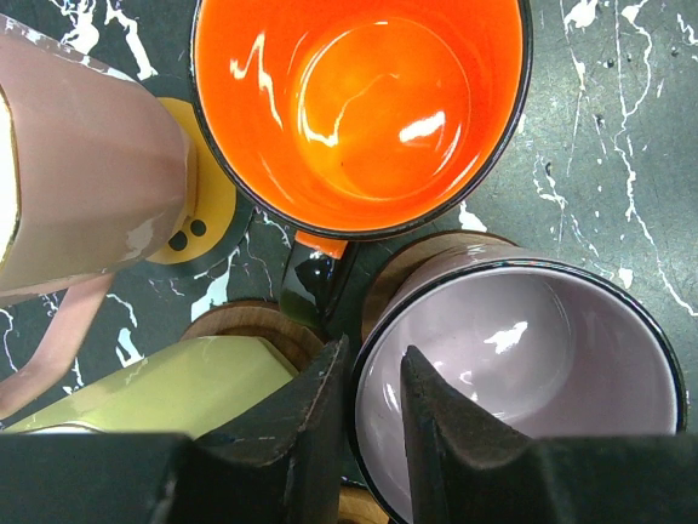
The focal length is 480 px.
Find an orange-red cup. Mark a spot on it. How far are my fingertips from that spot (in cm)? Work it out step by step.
Where the fingertips would meet: pixel (373, 354), depth ≈ 14.9 cm
Orange-red cup: pixel (356, 115), depth ≈ 19.7 cm
Forward = object depth − fingertip depth = 19.7 − 14.9 = 4.8 cm
Right of the fingertips ≈ -0.7 cm
Down from the fingertips ≈ -9.3 cm
Distance = √(forward² + right² + down²) = √(4.8² + (-0.7)² + (-9.3)²) = 10.5 cm
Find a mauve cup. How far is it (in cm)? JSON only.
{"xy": [535, 336], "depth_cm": 19.2}
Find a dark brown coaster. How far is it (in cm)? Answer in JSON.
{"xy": [427, 248], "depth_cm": 20.7}
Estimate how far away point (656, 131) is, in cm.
19.4
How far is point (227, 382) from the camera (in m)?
0.15
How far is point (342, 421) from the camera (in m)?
0.13
